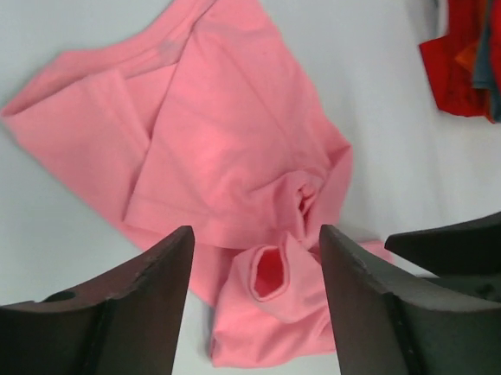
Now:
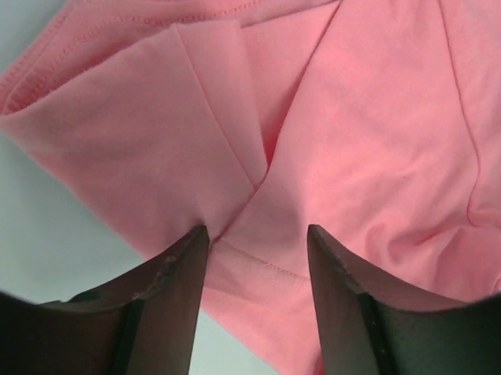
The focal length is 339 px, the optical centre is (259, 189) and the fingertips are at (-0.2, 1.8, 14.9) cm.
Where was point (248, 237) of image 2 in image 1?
[148, 188]
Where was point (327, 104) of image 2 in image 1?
[181, 111]
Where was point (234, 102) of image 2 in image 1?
[127, 112]
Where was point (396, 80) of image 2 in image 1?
[220, 97]
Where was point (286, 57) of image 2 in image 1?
[153, 90]
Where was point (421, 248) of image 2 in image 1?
[262, 188]
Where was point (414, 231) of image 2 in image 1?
[257, 180]
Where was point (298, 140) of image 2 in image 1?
[167, 130]
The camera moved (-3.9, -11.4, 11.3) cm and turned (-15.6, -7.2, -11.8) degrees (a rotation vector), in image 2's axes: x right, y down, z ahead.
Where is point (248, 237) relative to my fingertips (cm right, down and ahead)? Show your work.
In image 1: (148, 188)
Lens distortion: small
With the camera's turn undone = (148, 188) rotated by (15.6, 7.2, 11.8) degrees = (202, 76)
Disparity in y = 76 - 237 = -161 px
Pixels from centre = 76 - 189 = -113 px
Depth = (focal length * move down - pixels from centre * move ahead) / disparity = (339 * (-11.4) - (-113) * 11.3) / (-161) = (-3864.6 - (-1276.9)) / (-161) = -2587.7 / (-161) = 16.1 cm
Right of the camera = (x - centre x) * depth / focal length = (248 - 259) * 16.1 / 339 = -0.5 cm
Down from the camera = (y - centre y) * depth / focal length = (237 - 189) * 16.1 / 339 = 2.3 cm
Offset = (right, down, depth) - fingertips = (-0.5, 2.3, 16.1) - (-0.2, 1.8, 14.9) = (-0.3, 0.5, 1.2) cm
Would the fingertips close on that exact spot? maybe
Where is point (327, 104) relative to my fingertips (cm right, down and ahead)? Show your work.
In image 1: (181, 111)
Lens distortion: small
With the camera's turn undone = (181, 111) rotated by (15.6, 7.2, 11.8) degrees = (248, -4)
Disparity in y = -4 - 104 = -108 px
Pixels from centre = -4 - 189 = -193 px
Depth = (focal length * move down - pixels from centre * move ahead) / disparity = (339 * (-11.4) - (-193) * 11.3) / (-108) = (-3864.6 - (-2180.9)) / (-108) = -1683.7 / (-108) = 15.6 cm
Right of the camera = (x - centre x) * depth / focal length = (327 - 259) * 15.6 / 339 = 3.1 cm
Down from the camera = (y - centre y) * depth / focal length = (104 - 189) * 15.6 / 339 = -3.9 cm
Offset = (right, down, depth) - fingertips = (3.1, -3.9, 15.6) - (-0.2, 1.8, 14.9) = (3.3, -5.7, 0.7) cm
Would the fingertips close on that exact spot? no
